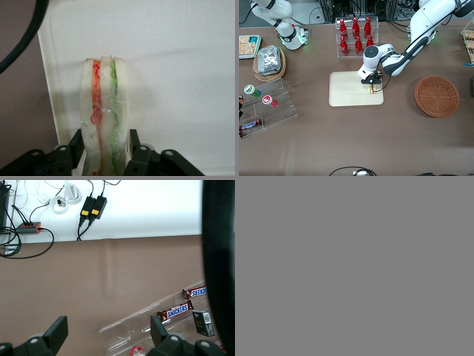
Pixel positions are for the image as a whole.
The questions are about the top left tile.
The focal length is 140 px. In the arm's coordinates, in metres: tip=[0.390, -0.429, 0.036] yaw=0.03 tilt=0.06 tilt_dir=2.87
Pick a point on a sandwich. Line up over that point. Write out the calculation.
Sandwich: at (104, 121)
Going straight down, the gripper lands at: (107, 135)
Offset right in the picture ≈ 0.001 m
Offset up in the picture ≈ 0.028 m
Picture right, in the arm's axes = (cos(yaw), sin(yaw)) = (cos(0.03), sin(0.03)) = (1.000, 0.030)
Picture up, in the arm's axes = (-sin(yaw), cos(yaw)) = (-0.030, 1.000)
Move = offset right · picture right + offset up · picture up = 0.001 · (1.000, 0.030) + 0.028 · (-0.030, 1.000) = (0.000, 0.028) m
New position = tip + move = (0.390, -0.429) + (0.000, 0.028) = (0.390, -0.401) m
Length of the move = √(0.000² + 0.028²) = 0.028 m
Lined up before the move (within 0.02 m)? 0.028 ≥ 0.02, so no
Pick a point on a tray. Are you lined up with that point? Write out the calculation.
Tray: at (176, 73)
Going straight down, the gripper lands at: (107, 135)
Offset right in the picture ≈ 0.085 m
Offset up in the picture ≈ 0.068 m
Picture right, in the arm's axes = (cos(yaw), sin(yaw)) = (cos(0.03), sin(0.03)) = (1.000, 0.030)
Picture up, in the arm's axes = (-sin(yaw), cos(yaw)) = (-0.030, 1.000)
Move = offset right · picture right + offset up · picture up = 0.085 · (1.000, 0.030) + 0.068 · (-0.030, 1.000) = (0.083, 0.071) m
New position = tip + move = (0.390, -0.429) + (0.083, 0.071) = (0.473, -0.358) m
Length of the move = √(0.083² + 0.071²) = 0.109 m
Lined up (within 0.02 m)? 0.109 ≥ 0.02, so no
